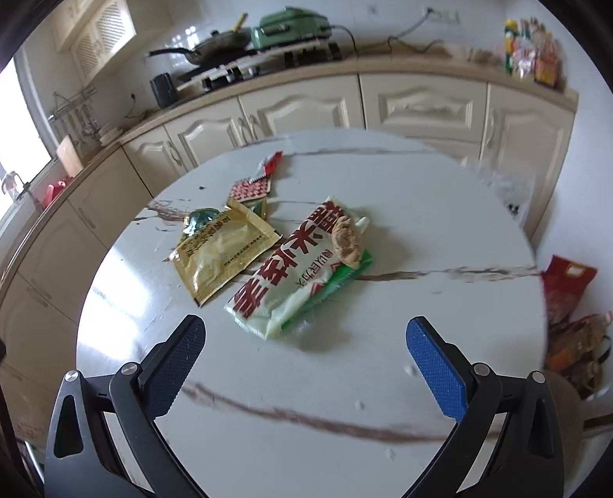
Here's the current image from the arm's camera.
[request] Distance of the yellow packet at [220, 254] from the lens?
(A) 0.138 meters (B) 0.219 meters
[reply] (B)
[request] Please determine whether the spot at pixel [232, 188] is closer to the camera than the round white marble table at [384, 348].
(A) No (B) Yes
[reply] (A)
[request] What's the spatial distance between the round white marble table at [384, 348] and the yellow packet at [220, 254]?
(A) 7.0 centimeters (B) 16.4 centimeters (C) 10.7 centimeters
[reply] (B)
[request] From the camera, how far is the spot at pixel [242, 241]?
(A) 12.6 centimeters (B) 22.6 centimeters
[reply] (B)
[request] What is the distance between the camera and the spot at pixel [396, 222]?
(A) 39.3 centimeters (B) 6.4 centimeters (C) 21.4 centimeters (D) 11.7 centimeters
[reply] (C)
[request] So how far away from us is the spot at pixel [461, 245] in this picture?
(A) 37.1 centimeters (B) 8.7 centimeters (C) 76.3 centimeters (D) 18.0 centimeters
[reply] (D)
